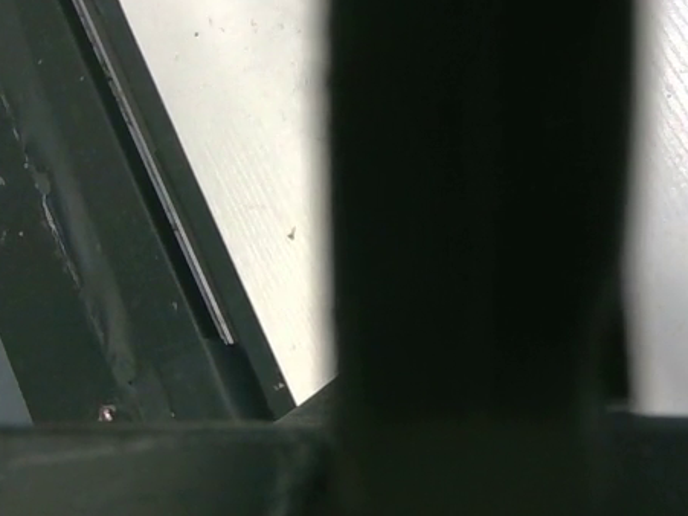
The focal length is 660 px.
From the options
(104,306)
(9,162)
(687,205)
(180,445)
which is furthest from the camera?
(9,162)

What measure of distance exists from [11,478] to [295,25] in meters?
0.321

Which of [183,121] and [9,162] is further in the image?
[9,162]

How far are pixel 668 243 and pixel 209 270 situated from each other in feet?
0.752

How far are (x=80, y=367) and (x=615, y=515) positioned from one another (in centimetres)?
40.6

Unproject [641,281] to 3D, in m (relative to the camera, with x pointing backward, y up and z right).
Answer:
(-0.254, -0.010, 0.121)

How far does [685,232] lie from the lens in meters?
0.245

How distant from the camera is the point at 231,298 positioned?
1.173 ft

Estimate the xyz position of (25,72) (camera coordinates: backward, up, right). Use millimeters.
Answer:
(-417, 109, -184)

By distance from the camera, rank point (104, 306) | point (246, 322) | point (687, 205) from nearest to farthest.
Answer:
point (687, 205) → point (246, 322) → point (104, 306)

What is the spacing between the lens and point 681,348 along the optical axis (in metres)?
0.247

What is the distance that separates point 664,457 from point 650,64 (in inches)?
10.19

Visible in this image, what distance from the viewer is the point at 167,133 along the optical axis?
0.372 m

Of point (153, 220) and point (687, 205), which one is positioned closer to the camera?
point (687, 205)

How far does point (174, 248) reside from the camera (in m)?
0.372

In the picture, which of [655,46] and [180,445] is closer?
[180,445]

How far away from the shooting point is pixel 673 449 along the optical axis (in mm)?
31

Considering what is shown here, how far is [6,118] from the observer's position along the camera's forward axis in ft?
1.391

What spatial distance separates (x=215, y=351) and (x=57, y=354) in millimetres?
107

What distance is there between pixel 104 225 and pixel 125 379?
0.085 metres

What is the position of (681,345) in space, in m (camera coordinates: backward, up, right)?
(-0.247, -0.035, 0.134)

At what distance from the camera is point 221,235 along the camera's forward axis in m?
0.356

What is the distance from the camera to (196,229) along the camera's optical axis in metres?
0.366
